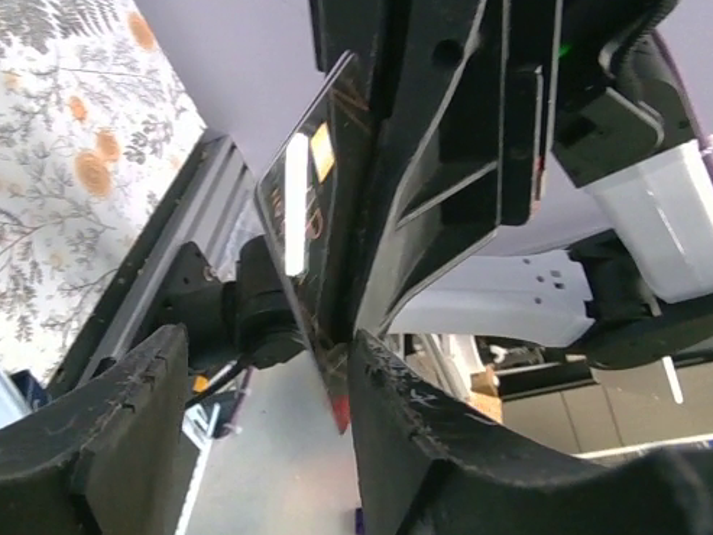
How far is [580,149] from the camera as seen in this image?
0.296 m

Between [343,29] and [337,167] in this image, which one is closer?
[337,167]

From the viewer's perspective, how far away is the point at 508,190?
20.4cm

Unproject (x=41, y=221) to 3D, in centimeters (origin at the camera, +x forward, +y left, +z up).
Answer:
(40.0, 21.5, 3.1)

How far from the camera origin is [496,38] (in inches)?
7.00

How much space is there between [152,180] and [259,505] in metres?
0.313

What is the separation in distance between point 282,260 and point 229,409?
0.458m

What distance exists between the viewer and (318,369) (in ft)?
0.488

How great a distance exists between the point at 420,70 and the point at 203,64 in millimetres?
580

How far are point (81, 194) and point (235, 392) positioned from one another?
0.758 ft

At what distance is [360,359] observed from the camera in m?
0.123

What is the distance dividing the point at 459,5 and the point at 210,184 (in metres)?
0.528

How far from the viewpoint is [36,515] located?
0.145 ft

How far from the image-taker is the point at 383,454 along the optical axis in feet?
0.261

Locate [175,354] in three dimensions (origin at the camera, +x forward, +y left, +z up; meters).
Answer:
(0.121, 0.036, -0.017)

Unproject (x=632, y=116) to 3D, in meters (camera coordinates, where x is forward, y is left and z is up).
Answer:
(0.282, -0.116, 0.065)

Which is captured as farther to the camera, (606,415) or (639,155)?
(606,415)

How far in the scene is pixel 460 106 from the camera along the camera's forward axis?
190mm

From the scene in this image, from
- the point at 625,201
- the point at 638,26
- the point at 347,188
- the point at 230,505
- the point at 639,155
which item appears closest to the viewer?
the point at 347,188

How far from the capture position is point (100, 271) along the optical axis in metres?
0.445

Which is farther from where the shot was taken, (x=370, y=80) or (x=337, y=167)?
(x=370, y=80)

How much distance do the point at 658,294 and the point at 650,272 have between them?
1.09 inches

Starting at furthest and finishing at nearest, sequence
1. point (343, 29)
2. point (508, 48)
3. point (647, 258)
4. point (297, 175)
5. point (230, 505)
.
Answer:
point (230, 505) > point (647, 258) > point (508, 48) > point (343, 29) > point (297, 175)
